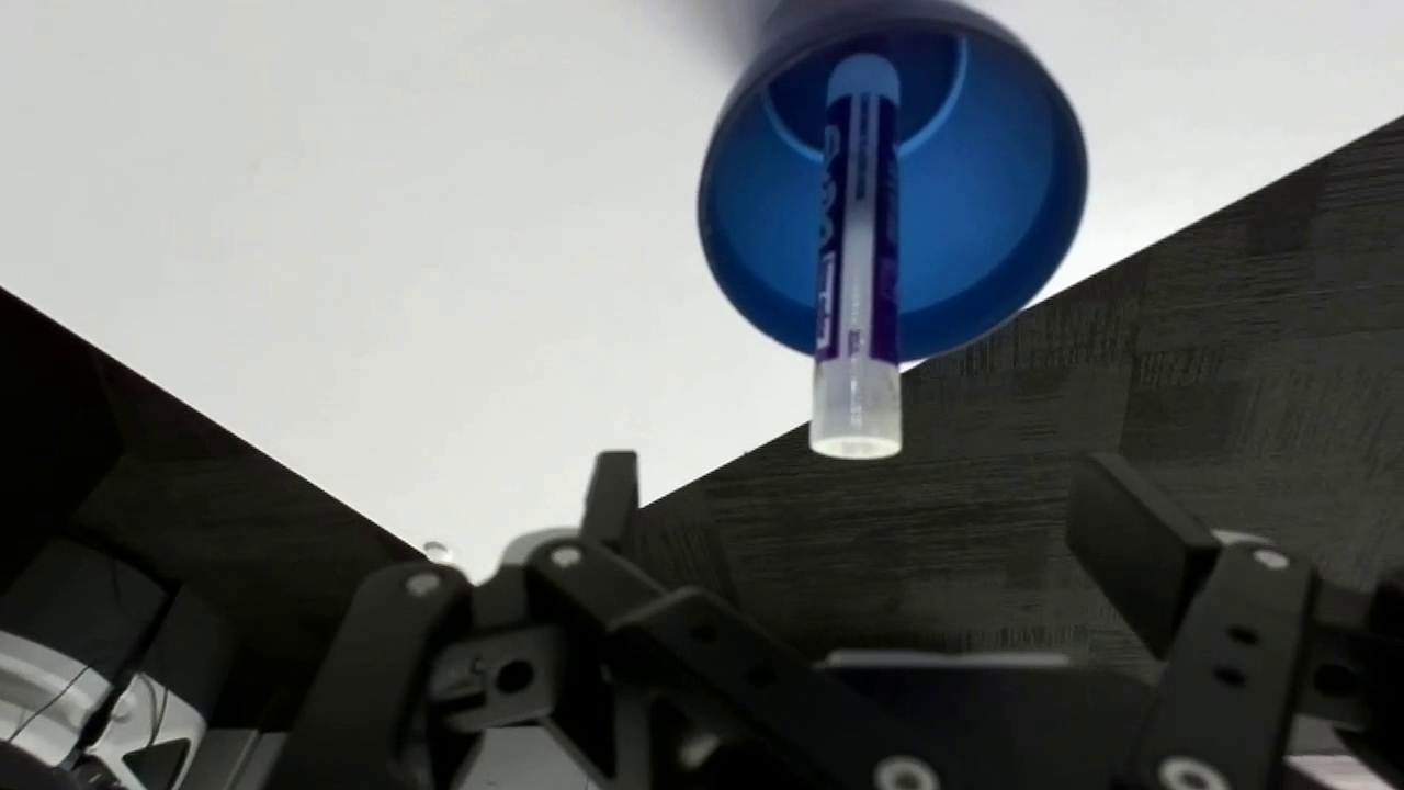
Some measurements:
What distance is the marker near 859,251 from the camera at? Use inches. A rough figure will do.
The depth is 7 in.
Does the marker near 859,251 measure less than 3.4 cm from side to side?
yep
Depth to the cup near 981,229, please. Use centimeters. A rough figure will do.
Its depth is about 19 cm.
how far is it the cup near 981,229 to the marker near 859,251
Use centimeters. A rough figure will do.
It's about 3 cm.
